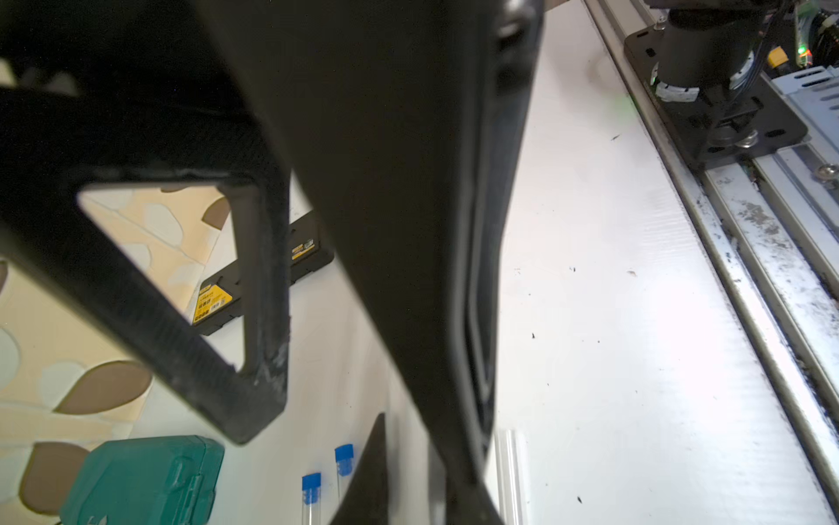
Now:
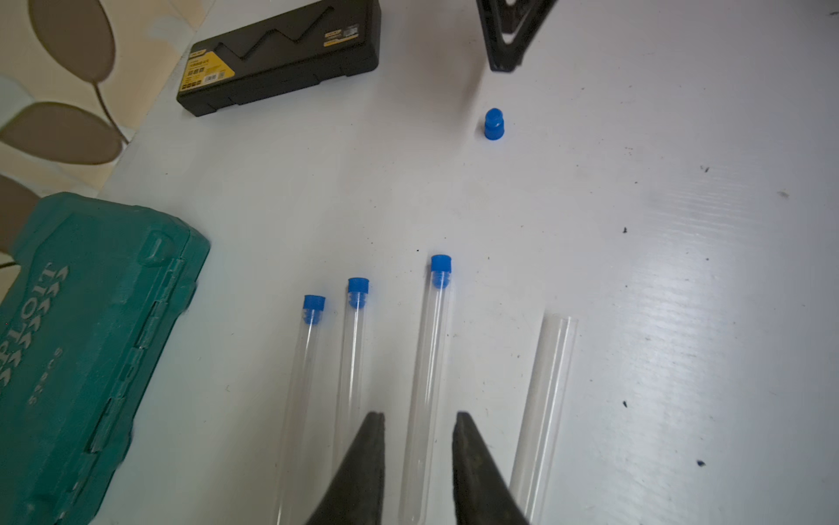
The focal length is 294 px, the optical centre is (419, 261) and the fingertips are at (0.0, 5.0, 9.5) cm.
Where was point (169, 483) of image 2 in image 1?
out of view
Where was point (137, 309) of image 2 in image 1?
out of view
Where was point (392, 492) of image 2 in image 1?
out of view
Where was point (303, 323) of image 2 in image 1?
[304, 505]
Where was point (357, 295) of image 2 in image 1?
[345, 462]
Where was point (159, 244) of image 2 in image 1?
[180, 469]
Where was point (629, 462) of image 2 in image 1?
out of view
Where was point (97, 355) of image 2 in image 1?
out of view
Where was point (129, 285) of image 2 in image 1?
[157, 517]
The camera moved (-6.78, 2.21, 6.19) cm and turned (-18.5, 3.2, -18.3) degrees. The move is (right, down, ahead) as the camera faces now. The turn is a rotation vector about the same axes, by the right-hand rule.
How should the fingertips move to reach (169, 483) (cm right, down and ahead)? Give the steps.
Match in image 1: out of view, so can't triangulate
Depth by eye ≈ 22.4 cm
Right of the camera ≈ -19.1 cm
Down from the camera ≈ 15.9 cm
From the fingertips = (right, down, depth) − fingertips = (-19.1, 15.9, 22.4) − (0.0, 5.0, 9.5) = (-19.1, 10.9, 12.9) cm
Between the fingers? no
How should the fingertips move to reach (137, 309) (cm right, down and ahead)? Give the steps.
Match in image 1: out of view, so can't triangulate
Depth by eye ≈ 23.1 cm
Right of the camera ≈ -22.3 cm
Down from the camera ≈ 3.5 cm
From the fingertips = (right, down, depth) − fingertips = (-22.3, 3.5, 23.1) − (0.0, 5.0, 9.5) = (-22.3, -1.5, 13.6) cm
Between the fingers? no
